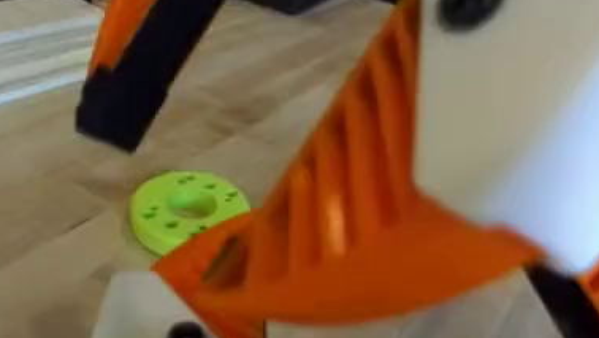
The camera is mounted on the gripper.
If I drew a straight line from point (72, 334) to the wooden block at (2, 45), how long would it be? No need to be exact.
34 centimetres
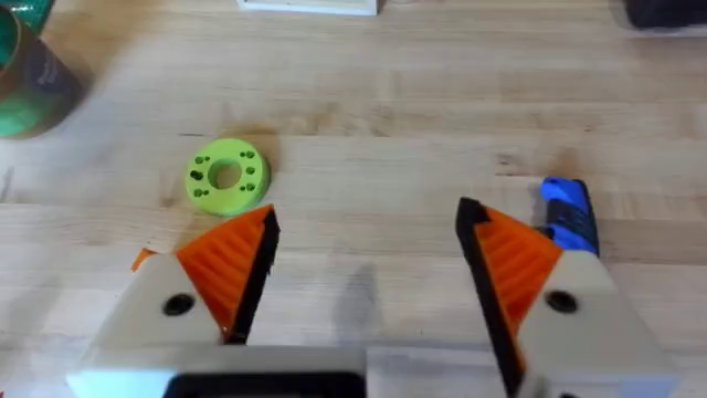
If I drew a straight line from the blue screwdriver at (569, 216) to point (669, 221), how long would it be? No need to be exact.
12 centimetres
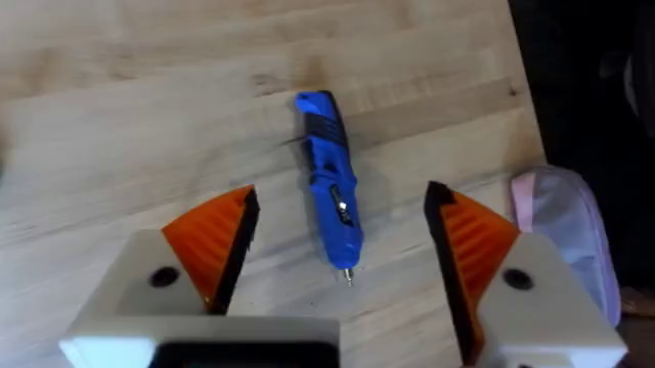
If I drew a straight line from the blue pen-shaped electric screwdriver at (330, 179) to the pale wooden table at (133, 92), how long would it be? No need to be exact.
23 centimetres
